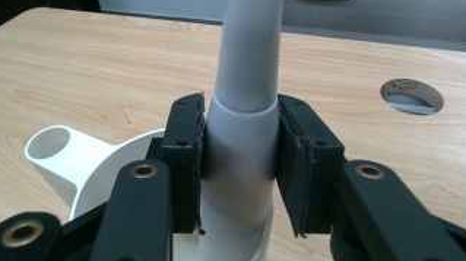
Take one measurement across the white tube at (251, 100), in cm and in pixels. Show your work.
Actual span ≈ 1.7 cm
Endpoints: (213, 97), (277, 102)
Apparent span = sqrt((277 - 213)^2 + (102 - 97)^2) = 64 px
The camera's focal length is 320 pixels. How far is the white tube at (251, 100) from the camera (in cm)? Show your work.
Depth = focal length * actual span / apparent span = 320 * 1.7 / 64 = 8.5 cm
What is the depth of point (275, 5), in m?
0.074
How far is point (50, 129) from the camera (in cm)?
15.2
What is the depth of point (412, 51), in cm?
33.0
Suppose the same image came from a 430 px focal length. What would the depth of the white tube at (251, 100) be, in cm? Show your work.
Depth = focal length * actual span / apparent span = 430 * 1.7 / 64 = 11.4 cm
